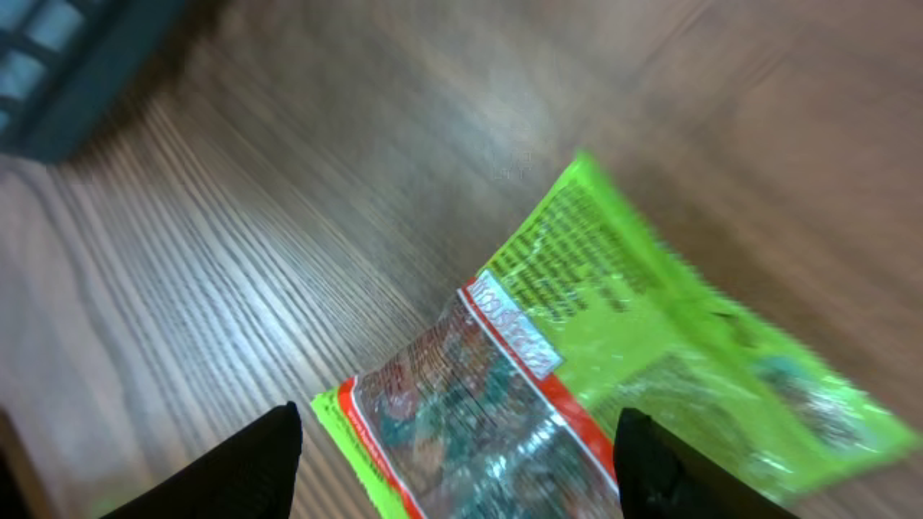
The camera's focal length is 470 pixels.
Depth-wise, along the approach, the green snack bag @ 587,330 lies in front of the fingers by 75 mm.
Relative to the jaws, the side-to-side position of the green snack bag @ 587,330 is 48 mm to the right.
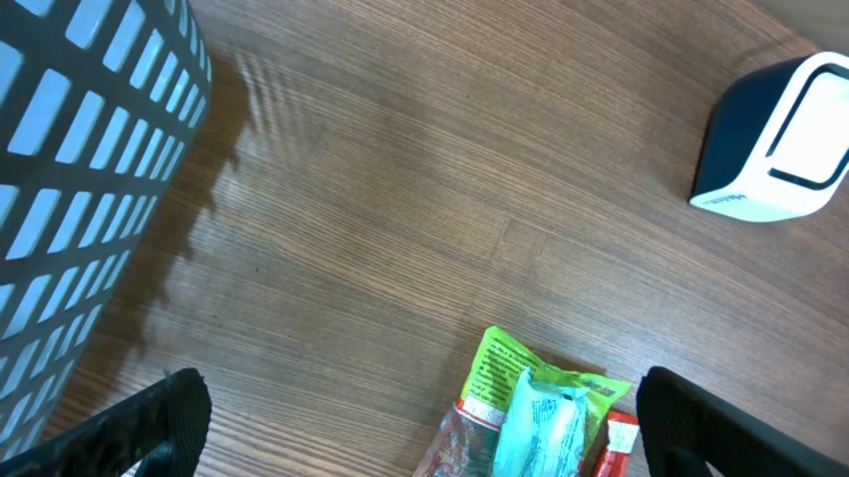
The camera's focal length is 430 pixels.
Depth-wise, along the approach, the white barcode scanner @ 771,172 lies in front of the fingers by 246 mm.
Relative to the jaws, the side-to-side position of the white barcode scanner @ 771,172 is 264 mm to the right.
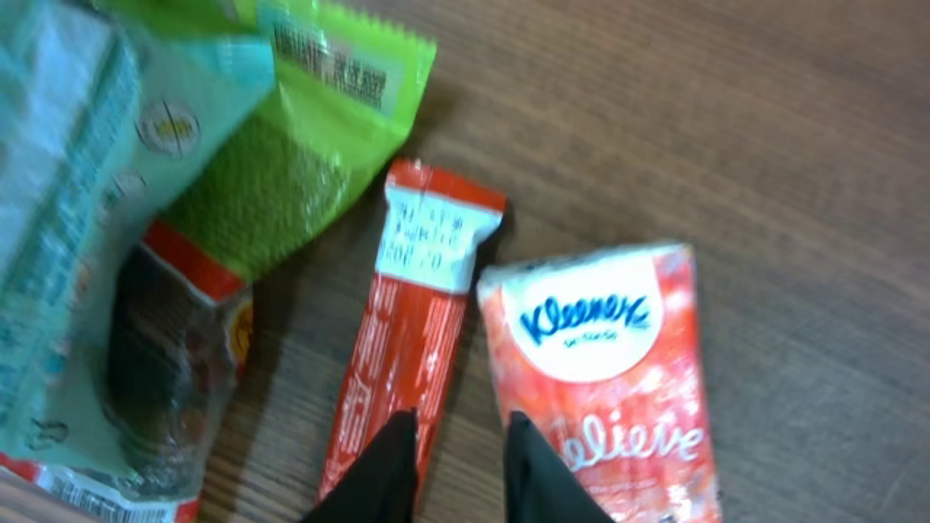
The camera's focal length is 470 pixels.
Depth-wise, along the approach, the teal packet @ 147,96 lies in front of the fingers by 35 mm.
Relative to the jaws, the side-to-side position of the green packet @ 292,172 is 45 mm to the left.
